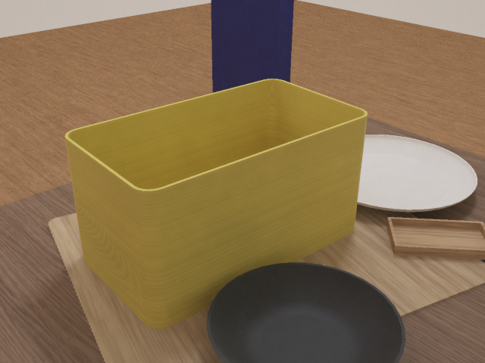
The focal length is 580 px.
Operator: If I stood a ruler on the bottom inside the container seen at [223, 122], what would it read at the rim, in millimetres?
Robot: 148
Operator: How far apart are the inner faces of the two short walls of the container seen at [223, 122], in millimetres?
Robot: 289
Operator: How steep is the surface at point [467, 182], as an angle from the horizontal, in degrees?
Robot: 30
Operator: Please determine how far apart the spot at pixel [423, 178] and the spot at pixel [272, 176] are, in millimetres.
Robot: 339
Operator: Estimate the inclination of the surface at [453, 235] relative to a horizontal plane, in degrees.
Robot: 0
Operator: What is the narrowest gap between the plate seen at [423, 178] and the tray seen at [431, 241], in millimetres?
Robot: 8
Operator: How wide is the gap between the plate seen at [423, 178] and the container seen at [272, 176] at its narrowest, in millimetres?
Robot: 12
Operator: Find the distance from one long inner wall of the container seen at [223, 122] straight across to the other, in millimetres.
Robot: 159
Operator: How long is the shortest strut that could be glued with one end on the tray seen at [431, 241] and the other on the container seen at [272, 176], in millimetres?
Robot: 40
